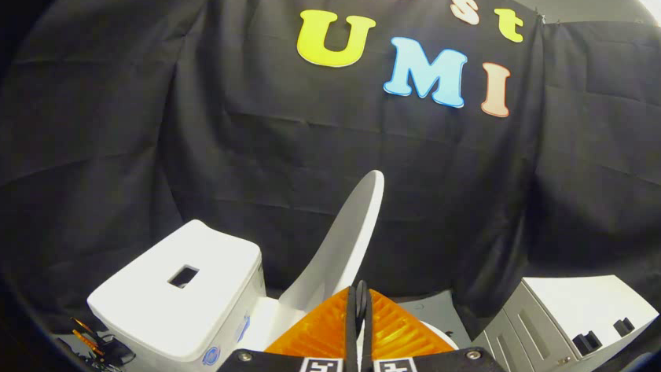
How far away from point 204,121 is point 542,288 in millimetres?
1328

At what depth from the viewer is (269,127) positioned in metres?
1.00

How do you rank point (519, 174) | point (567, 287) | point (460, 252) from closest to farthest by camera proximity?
point (567, 287) → point (519, 174) → point (460, 252)

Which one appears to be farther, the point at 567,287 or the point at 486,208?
the point at 486,208

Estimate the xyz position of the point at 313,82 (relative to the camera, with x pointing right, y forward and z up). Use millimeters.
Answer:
(-81, 973, 478)

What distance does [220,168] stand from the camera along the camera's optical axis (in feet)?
3.40

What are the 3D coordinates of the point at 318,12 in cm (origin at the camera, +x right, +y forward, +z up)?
(-8.6, 91.4, 89.0)

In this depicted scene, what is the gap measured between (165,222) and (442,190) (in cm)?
127.1

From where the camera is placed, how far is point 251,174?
3.440 feet

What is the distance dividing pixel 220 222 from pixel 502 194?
137.6 centimetres

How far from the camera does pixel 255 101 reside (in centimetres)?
97.4

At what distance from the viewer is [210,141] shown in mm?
1004

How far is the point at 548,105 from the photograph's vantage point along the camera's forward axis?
878 millimetres

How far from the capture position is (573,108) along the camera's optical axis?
0.74 m

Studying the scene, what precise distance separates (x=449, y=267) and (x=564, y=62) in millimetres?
1471

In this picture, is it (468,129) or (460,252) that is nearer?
(468,129)

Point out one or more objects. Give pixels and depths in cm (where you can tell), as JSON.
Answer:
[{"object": "white cabinet", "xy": [573, 329]}, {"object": "white toilet lid", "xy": [343, 247]}, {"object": "white toilet tank", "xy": [184, 290], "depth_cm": 32.1}]

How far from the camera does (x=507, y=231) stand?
1108 millimetres
